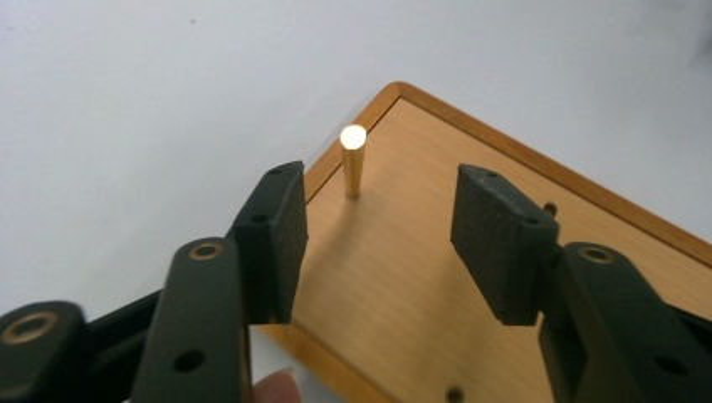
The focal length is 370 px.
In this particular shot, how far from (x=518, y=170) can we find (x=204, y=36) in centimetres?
18.2

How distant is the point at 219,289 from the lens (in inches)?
2.47

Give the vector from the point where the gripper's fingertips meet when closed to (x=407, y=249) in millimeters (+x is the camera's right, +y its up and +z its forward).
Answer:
(10, -17, 30)

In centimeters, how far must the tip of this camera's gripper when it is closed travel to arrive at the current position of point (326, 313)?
4.9

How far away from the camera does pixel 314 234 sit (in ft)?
0.47

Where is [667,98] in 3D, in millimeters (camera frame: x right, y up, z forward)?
(167, 56, 194)

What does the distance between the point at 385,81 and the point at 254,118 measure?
0.07 meters

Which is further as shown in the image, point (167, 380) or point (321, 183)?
point (321, 183)

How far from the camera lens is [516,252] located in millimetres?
77

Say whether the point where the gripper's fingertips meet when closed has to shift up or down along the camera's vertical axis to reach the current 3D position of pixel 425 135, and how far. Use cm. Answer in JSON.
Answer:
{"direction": "up", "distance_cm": 3.0}

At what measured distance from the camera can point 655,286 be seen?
12.9 cm

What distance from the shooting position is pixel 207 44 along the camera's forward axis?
0.665 ft

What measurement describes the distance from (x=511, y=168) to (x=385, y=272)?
0.220 ft

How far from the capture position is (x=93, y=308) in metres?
0.14

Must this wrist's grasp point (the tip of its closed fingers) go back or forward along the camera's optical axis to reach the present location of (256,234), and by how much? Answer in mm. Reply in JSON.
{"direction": "back", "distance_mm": 35}

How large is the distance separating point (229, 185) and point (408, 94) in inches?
3.57

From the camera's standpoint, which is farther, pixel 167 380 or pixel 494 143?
pixel 494 143

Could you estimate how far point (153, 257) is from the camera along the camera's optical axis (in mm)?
151

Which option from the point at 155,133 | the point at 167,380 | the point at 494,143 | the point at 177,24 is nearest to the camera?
the point at 167,380

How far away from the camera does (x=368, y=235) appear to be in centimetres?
14.3

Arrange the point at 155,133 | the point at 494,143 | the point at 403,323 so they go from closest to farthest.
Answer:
the point at 403,323 < the point at 494,143 < the point at 155,133

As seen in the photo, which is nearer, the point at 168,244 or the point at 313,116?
the point at 168,244

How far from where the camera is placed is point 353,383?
0.409ft

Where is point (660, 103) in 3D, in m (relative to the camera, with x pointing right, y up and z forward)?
(0.162, 0.052, 0.192)

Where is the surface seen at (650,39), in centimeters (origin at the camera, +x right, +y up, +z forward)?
(17.4, 9.6, 21.4)

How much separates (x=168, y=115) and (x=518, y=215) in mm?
171

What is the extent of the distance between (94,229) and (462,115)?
0.545 feet
